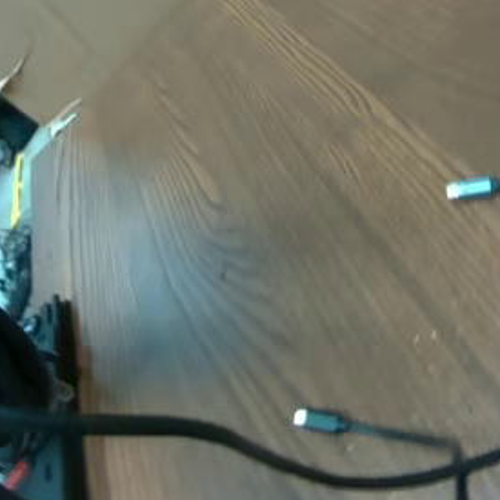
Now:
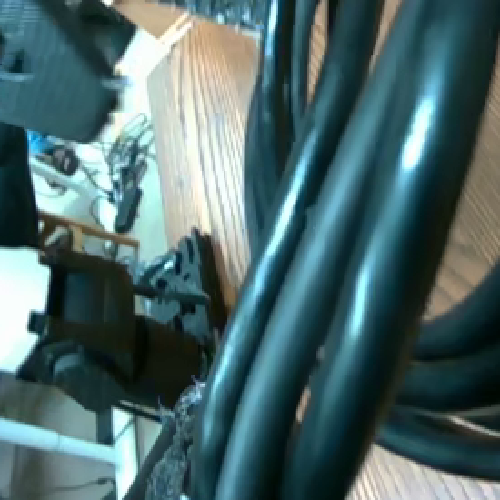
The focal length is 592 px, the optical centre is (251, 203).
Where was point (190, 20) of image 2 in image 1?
[74, 112]
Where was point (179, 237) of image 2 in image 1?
[43, 302]
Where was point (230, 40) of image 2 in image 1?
[106, 131]
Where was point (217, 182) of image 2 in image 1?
[81, 256]
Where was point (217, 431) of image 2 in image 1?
moved
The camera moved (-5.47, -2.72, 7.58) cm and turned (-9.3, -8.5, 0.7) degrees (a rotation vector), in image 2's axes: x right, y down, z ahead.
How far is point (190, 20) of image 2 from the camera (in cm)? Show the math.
Match in image 1: (74, 112)
Lens distortion: small
Without the rotation = (74, 112) rotated by (9.3, 8.5, -0.7) degrees = (160, 17)
Parallax in x = 160 − 190 = -30 px
Pixels from centre = 160 − 251 = -91 px
Depth = (focal length × move right − pixels from centre × move ahead) ÷ parallax = (592 × (-5.47) − (-91) × 7.58) ÷ (-30) = (-3238.24 − (-689.78)) ÷ (-30) = -2548.46 ÷ (-30) = 84.9 cm
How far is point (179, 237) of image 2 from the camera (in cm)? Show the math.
Match in image 1: (43, 302)
Lens distortion: small
Without the rotation = (43, 302) rotated by (9.3, 8.5, -0.7) degrees = (140, 205)
Parallax in x = 140 − 179 = -39 px
Pixels from centre = 140 − 251 = -111 px
Depth = (focal length × move right − pixels from centre × move ahead) ÷ parallax = (592 × (-5.47) − (-111) × 7.58) ÷ (-39) = (-3238.24 − (-841.38)) ÷ (-39) = -2396.86 ÷ (-39) = 61.5 cm
